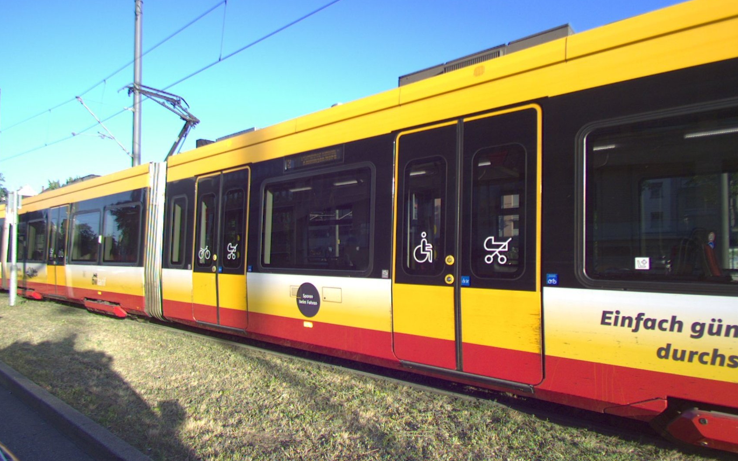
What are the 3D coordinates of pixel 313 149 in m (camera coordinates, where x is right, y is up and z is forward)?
(-0.71, 1.01, 5.56)

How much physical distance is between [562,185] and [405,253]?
1.78 meters

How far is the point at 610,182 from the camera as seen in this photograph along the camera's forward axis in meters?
3.45

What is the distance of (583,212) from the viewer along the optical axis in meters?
3.51

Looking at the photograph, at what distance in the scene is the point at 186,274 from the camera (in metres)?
7.21

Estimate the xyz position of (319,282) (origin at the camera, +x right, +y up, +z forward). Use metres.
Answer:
(-0.61, -0.61, 5.24)

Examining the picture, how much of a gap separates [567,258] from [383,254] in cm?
183

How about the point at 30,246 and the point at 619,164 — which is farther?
the point at 30,246

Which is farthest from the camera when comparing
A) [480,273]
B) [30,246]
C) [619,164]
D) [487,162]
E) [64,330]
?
[30,246]

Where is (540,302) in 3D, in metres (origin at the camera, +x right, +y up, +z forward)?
(1.40, -0.58, 3.63)

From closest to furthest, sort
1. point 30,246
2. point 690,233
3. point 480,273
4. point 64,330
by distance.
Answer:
point 690,233 → point 480,273 → point 64,330 → point 30,246

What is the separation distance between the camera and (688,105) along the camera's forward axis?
125 inches

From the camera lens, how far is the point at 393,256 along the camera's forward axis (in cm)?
462

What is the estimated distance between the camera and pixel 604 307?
3350mm

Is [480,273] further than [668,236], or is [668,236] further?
[480,273]

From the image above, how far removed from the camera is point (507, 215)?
3.86 metres

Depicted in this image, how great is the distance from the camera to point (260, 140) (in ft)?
20.2

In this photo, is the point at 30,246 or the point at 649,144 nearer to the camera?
the point at 649,144

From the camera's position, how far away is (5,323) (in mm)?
8503

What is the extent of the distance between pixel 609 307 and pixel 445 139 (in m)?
1.98

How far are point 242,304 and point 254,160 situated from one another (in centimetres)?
204

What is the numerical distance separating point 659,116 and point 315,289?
147 inches

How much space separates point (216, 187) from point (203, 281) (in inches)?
58.7
